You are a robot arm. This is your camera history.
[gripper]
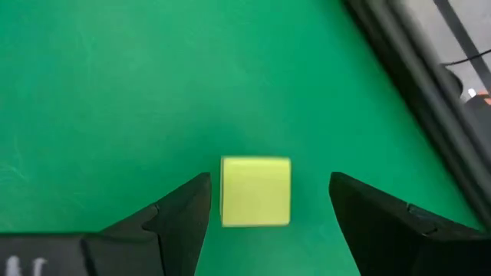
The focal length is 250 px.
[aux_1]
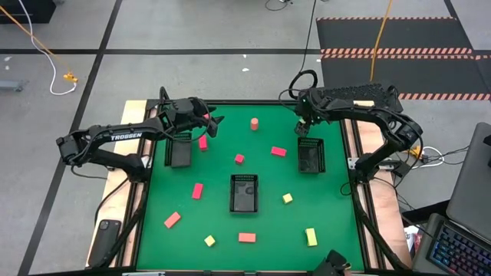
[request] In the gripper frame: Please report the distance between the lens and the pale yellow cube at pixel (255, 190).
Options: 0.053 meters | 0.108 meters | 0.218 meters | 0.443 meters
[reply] 0.108 meters
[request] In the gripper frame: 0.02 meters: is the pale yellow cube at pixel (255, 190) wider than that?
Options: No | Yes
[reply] Yes
